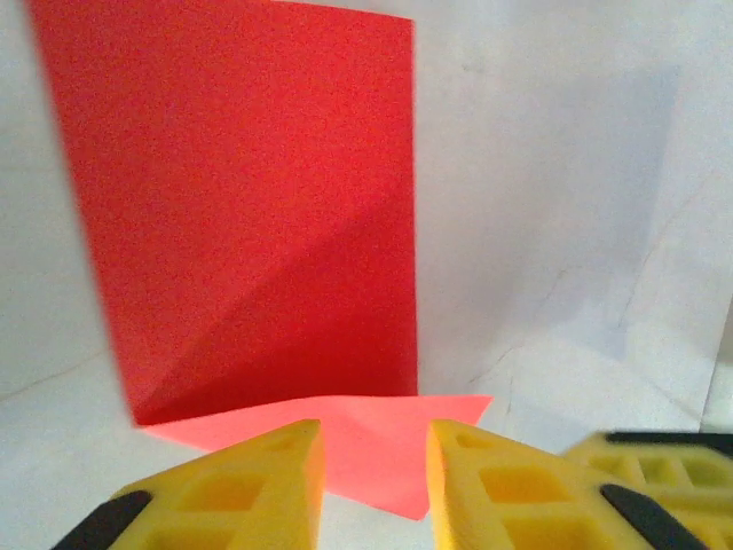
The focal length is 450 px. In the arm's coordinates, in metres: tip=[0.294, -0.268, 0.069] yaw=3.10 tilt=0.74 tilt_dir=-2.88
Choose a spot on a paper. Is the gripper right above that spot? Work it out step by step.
Paper: at (247, 206)
Spot straight below the gripper: (256, 362)
Offset right in the image ~ 0.000 m
Offset up in the image ~ 0.045 m
Image right, in the arm's axes = (cos(yaw), sin(yaw)) = (cos(3.10), sin(3.10)) = (-0.999, 0.042)
Image up, in the arm's axes = (-sin(yaw), cos(yaw)) = (-0.042, -0.999)
Move = offset right * image right + offset up * image up = 0.000 * (-0.999, 0.042) + 0.045 * (-0.042, -0.999) = (-0.002, -0.045) m
Target = tip + move = (0.294, -0.268) + (-0.002, -0.045) = (0.292, -0.313) m
Distance to move = sqrt((-0.002)**2 + (-0.045)**2) = 0.045 m
Lined up (within 0.02 m)? 0.045 >= 0.02, so no
